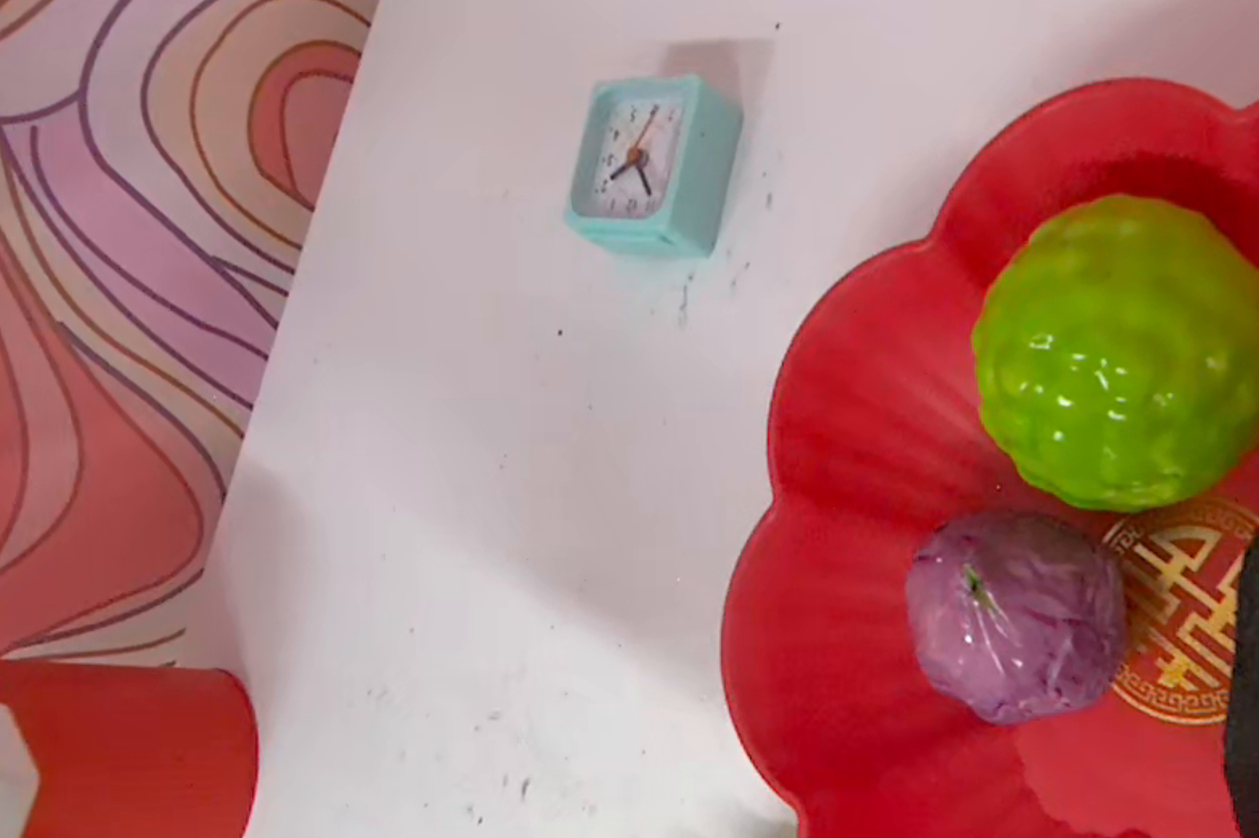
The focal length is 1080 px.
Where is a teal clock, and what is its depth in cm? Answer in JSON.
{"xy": [662, 132], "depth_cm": 43.9}
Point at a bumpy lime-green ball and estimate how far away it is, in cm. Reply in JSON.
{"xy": [1123, 339], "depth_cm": 26.3}
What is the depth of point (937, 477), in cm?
36.1
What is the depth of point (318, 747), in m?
0.532
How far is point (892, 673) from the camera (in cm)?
35.2
